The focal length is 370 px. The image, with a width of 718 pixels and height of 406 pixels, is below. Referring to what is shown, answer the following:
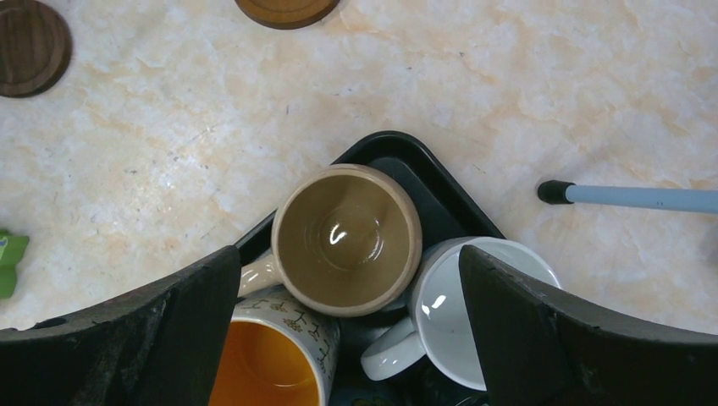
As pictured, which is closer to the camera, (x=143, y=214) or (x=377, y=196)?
(x=377, y=196)

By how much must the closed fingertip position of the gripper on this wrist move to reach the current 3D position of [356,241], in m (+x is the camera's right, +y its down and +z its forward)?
(0.001, 0.008, 0.146)

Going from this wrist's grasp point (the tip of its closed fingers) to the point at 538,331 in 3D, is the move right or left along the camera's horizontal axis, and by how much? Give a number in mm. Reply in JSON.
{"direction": "right", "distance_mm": 46}

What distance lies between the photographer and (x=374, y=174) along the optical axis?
22.0 centimetres

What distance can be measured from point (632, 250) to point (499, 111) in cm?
15.9

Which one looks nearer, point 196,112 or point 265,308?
point 265,308

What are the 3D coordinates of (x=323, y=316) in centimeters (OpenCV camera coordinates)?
(-2.5, 7.6, 24.8)

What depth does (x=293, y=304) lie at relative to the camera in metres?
0.231

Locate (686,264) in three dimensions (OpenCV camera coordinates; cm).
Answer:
(26.9, 4.8, 29.7)

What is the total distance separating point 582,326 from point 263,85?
0.305 metres

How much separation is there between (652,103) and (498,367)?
0.318 m

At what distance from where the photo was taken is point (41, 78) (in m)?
0.315

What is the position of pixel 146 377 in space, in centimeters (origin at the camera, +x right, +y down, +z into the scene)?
(-4.8, 3.9, 8.2)

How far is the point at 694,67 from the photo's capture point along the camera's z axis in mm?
310

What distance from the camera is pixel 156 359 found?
0.085m

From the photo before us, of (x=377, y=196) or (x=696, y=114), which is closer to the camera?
(x=377, y=196)

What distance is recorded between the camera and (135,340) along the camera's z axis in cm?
7.7

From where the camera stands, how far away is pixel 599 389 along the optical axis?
0.212 ft

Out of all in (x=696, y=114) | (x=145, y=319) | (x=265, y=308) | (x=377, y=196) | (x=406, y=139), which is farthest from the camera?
(x=696, y=114)

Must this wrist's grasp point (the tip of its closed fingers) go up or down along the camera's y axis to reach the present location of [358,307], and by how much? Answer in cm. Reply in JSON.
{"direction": "down", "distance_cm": 3.9}

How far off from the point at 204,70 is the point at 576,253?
1.157 ft

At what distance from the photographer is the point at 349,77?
315 mm

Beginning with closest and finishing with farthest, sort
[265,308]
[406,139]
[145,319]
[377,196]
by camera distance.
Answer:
[145,319] → [265,308] → [377,196] → [406,139]

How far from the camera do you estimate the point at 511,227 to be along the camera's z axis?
302mm

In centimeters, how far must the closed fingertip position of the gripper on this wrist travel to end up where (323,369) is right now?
7.6

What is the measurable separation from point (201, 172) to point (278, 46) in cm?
12.8
